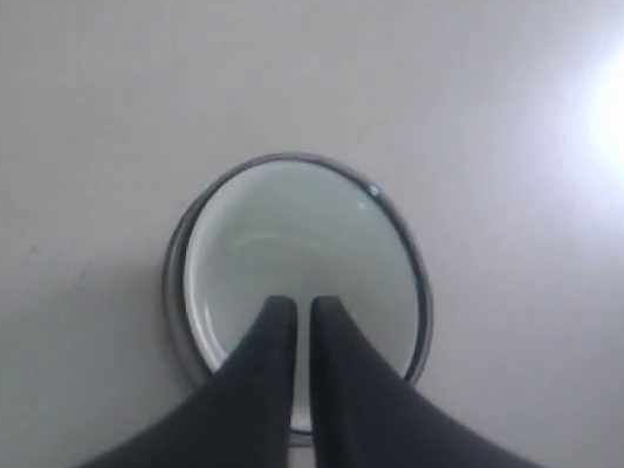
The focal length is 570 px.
The white bowl at pixel (295, 249) has a depth from the camera of 35 cm.
The direct distance between the spot at (183, 256) and the white bowl at pixel (295, 249) works out to 9 cm.
Along the camera's viewing axis, the spot at (446, 331) is 40 cm out.
In camera coordinates, the spot at (33, 45) has a depth of 36 cm.
The depth of the spot at (110, 356) is 31 cm.
The spot at (183, 256) appears at a camera distance of 28 cm.
